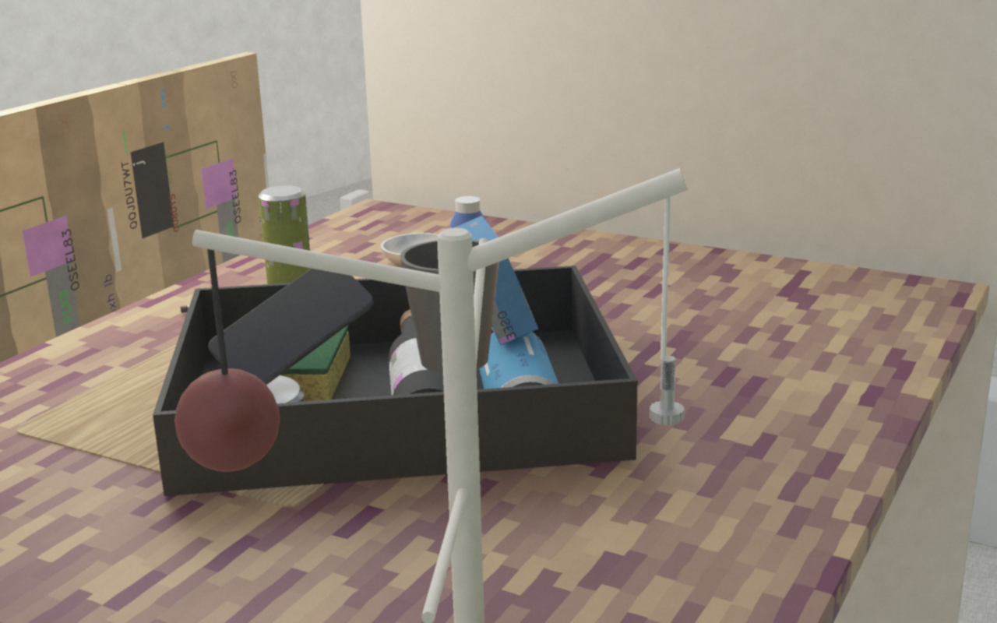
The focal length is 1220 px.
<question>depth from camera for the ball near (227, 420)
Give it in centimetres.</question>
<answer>67.5 cm</answer>
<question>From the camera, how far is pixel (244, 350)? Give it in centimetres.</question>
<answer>112.4 cm</answer>
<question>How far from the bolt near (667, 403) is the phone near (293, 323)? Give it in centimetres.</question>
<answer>54.8 cm</answer>
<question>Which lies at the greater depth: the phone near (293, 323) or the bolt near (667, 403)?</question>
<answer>the phone</answer>
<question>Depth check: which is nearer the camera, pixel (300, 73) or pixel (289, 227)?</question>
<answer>pixel (289, 227)</answer>
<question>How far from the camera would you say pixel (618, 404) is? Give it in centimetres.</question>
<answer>103.3 cm</answer>
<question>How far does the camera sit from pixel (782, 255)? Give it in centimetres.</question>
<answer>158.6 cm</answer>
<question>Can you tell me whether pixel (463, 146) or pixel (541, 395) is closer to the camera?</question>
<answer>pixel (541, 395)</answer>
